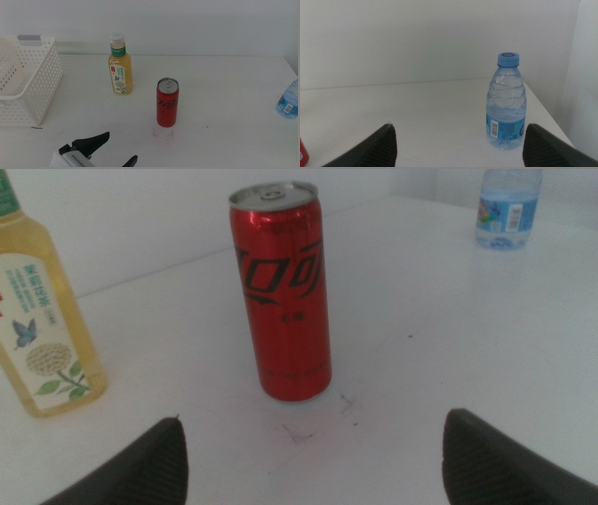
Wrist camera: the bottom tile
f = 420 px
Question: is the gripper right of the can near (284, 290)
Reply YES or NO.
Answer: YES

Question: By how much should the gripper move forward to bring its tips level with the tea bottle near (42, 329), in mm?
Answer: Roughly 180 mm.

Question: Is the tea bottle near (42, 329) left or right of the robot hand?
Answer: I'd say left.

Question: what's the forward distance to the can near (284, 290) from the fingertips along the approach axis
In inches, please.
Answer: Approx. 5.9 in.

